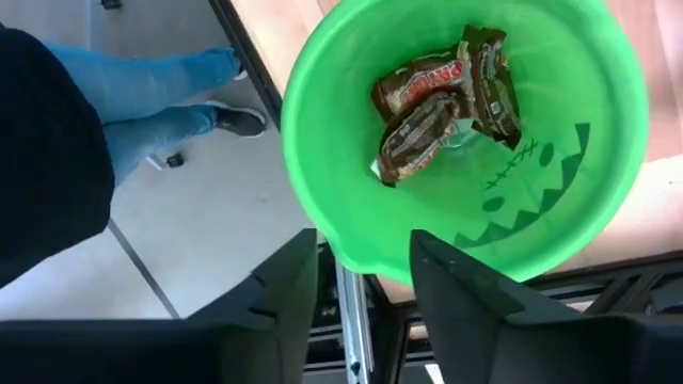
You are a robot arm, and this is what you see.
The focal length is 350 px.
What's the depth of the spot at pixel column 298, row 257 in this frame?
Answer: 8.3 centimeters
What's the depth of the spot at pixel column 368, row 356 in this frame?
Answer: 33.8 centimeters
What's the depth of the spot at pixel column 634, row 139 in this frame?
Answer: 14.2 centimeters
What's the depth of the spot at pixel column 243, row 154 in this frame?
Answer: 138.2 centimeters
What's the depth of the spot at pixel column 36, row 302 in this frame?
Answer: 248.7 centimeters
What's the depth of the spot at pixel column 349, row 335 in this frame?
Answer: 33.6 centimeters
